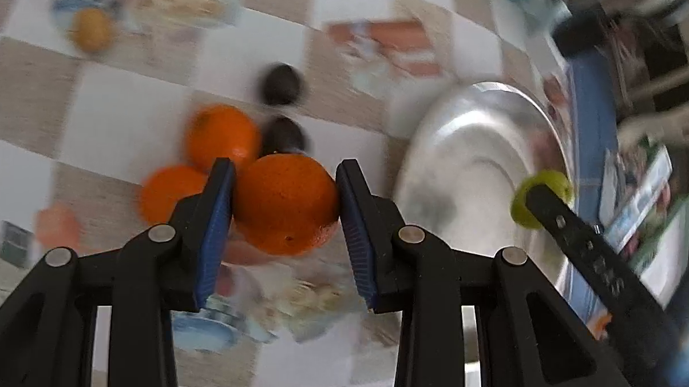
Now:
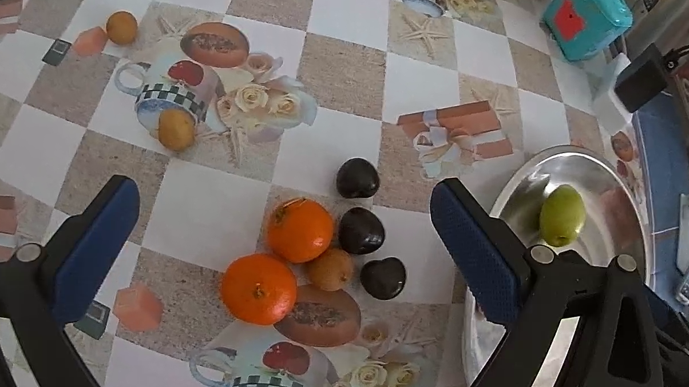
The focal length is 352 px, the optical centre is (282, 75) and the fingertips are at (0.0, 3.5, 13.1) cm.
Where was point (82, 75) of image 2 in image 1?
out of view
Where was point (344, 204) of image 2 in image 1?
[267, 112]
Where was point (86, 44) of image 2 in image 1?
out of view
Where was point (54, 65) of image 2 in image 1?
out of view
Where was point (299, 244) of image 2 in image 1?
[219, 155]
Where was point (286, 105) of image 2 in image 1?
[210, 4]
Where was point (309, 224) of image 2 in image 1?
[230, 134]
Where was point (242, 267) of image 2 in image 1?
[162, 181]
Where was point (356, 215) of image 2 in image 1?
[279, 124]
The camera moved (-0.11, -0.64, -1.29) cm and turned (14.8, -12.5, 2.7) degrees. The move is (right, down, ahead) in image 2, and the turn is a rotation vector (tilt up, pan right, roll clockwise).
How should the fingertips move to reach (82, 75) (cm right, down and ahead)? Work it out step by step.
Match in image 1: out of view, so can't triangulate
Depth by eye ≈ 23.6 cm
Right of the camera ≈ -15.1 cm
Down from the camera ≈ 0.0 cm
Offset = (right, down, depth) - fingertips = (-15.1, 0.0, 23.6) - (0.0, 3.5, 13.1) = (-15.1, -3.5, 10.5) cm
Between the fingers? no
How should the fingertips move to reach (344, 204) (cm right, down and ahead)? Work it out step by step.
Match in image 1: (267, 112)
Lens distortion: small
Without the rotation = (267, 112) rotated by (-14.8, 12.5, -2.7) degrees = (351, 209)
Parallax in x = 351 - 344 = 7 px, too small to triangulate
Depth by eye ≈ 20.6 cm
Right of the camera ≈ 3.9 cm
Down from the camera ≈ 8.1 cm
Offset = (right, down, depth) - fingertips = (3.9, 8.1, 20.6) - (0.0, 3.5, 13.1) = (3.9, 4.6, 7.5) cm
Between the fingers? no
